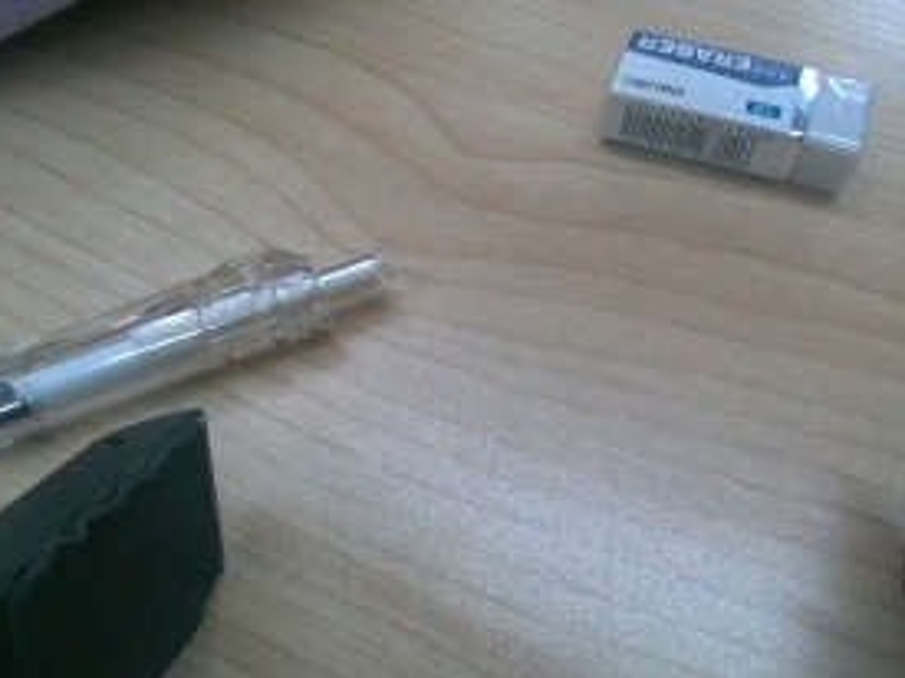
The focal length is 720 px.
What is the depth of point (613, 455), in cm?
10.5
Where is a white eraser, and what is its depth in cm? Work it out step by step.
Location: (758, 116)
Opposite edges: (614, 83), (864, 139)
Span in pixels = √((864 − 614)² + (139 − 83)²) = 256 px
Actual span ≈ 4.3 cm
Depth = focal length × actual span ÷ span in pixels = 720 × 4.3 ÷ 256 = 12.1 cm
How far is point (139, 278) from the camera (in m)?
0.119
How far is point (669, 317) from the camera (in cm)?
11.5
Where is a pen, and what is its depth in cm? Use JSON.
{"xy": [261, 304], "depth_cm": 10.5}
